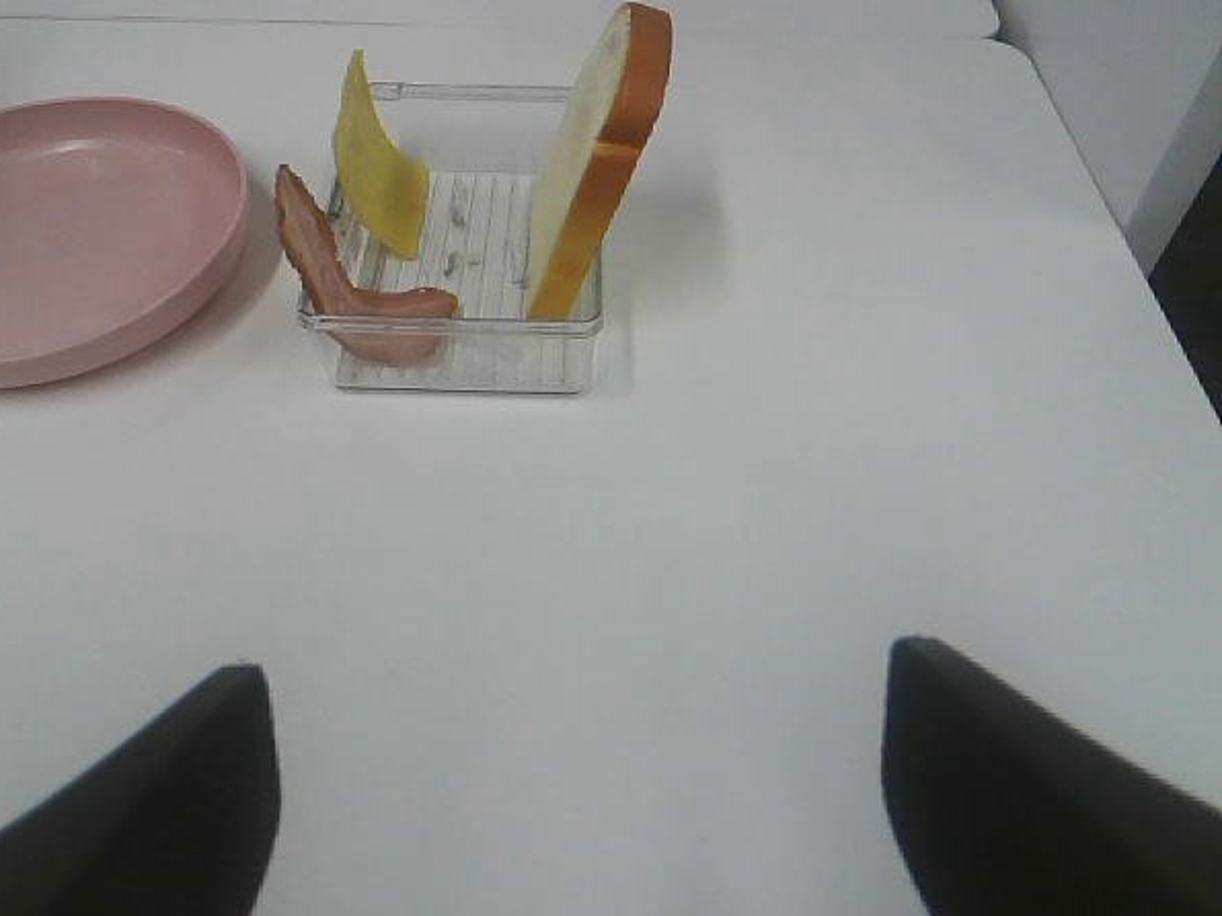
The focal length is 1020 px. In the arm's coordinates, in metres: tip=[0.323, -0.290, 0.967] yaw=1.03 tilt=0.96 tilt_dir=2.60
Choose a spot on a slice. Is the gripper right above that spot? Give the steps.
Slice: pixel (617, 97)
Going straight down, the gripper lands: below the image
Offset right in the image ≈ 0.027 m
Offset up in the image ≈ 0.315 m
Image right, in the arm's axes = (cos(yaw), sin(yaw)) = (cos(1.03), sin(1.03)) = (0.515, 0.857)
Image up, in the arm's axes = (-sin(yaw), cos(yaw)) = (-0.857, 0.515)
Move = offset right × image right + offset up × image up = 0.027 × (0.515, 0.857) + 0.315 × (-0.857, 0.515) = (-0.256, 0.185) m
Goal = tip + move = (0.323, -0.290) + (-0.256, 0.185) = (0.067, -0.105) m
Distance to move = √((-0.256)² + 0.185²) = 0.316 m
Lined up (within 0.02 m)? 0.316 ≥ 0.02, so no
